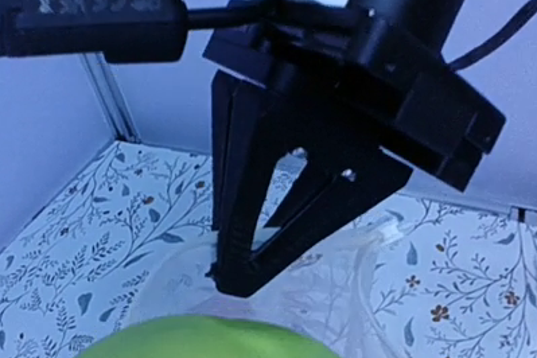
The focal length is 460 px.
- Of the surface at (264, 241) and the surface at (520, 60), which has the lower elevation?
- The surface at (520, 60)
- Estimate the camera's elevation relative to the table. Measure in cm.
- 37.8 centimeters
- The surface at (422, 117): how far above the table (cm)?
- 31.2 centimeters
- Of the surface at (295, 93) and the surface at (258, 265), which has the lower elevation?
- The surface at (258, 265)
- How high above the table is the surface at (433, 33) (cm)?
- 32.0 centimeters
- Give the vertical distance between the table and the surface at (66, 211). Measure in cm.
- 0.0 centimeters
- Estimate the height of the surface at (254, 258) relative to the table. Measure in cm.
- 25.5 centimeters
